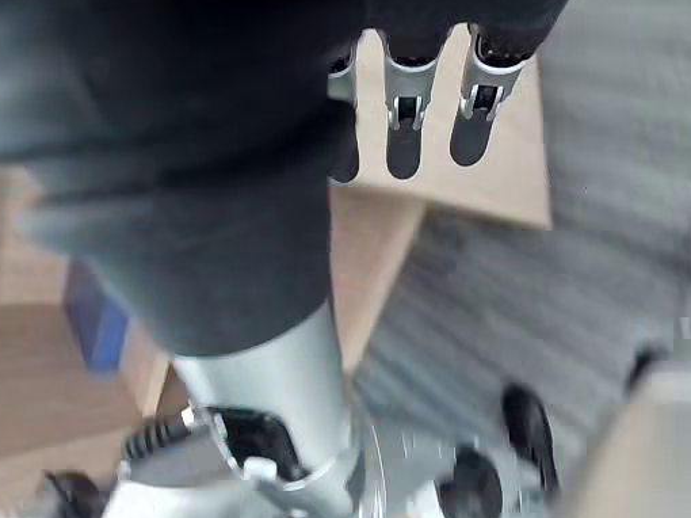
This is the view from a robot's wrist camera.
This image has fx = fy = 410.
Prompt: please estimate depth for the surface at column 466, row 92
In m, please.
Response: About 0.153 m

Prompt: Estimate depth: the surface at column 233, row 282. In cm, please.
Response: About 6.4 cm

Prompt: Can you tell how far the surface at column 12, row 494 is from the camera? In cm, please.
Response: About 48.3 cm

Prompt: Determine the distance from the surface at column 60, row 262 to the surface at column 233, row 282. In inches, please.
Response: About 33.3 in

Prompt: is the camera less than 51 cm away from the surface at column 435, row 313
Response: No

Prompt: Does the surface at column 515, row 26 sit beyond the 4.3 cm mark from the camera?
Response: Yes

